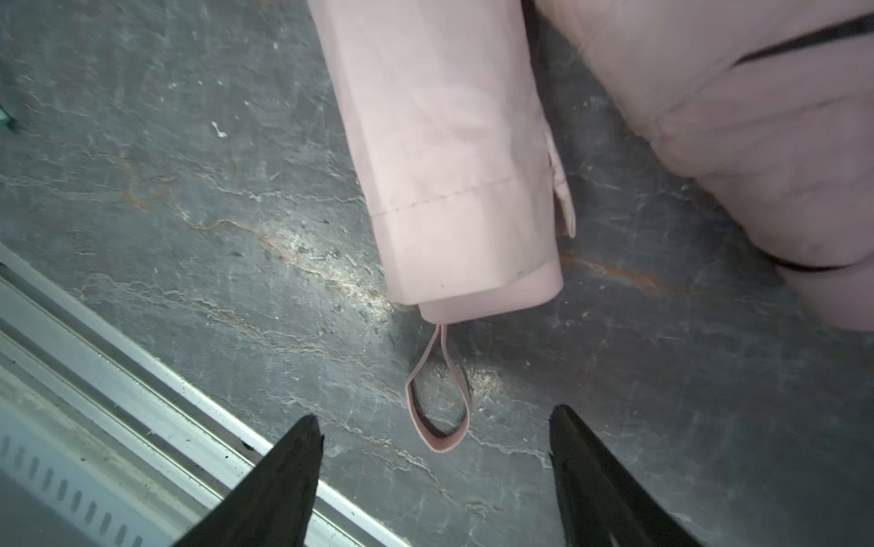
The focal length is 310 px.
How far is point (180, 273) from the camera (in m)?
0.152
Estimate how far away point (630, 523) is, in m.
0.059
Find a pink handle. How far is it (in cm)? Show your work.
Position in the image: (441, 445)
Edges: (406, 400), (465, 380)
Size in pixels = √((465 − 406)² + (400 − 380)²) = 62 px
Actual size ≈ 3.0 cm
Distance from the camera = focal length × actual size / size in pixels = 310 × 3.0 / 62 = 15.0 cm
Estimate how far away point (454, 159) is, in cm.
8.2
